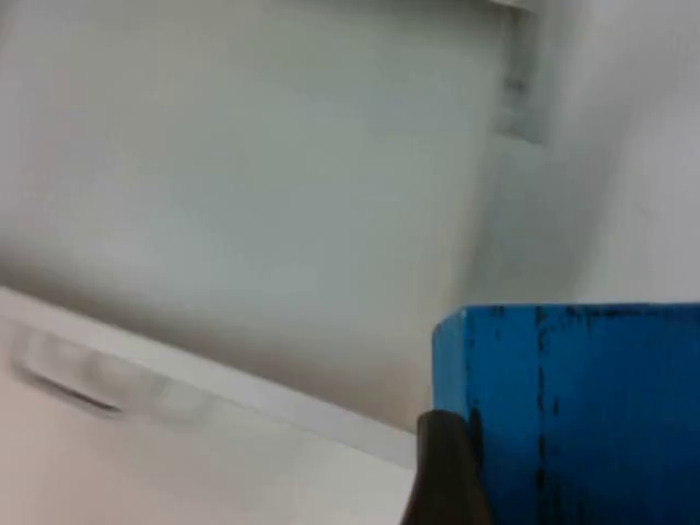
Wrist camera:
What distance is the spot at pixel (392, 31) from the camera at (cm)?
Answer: 34.2 centimeters
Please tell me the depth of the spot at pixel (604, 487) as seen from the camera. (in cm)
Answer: 11.0 centimeters
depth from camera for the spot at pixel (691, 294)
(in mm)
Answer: 300 millimeters
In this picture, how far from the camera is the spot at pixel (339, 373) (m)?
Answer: 0.308 meters
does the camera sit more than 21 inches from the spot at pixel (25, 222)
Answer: no
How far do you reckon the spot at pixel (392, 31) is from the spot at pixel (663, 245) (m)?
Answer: 0.168 meters
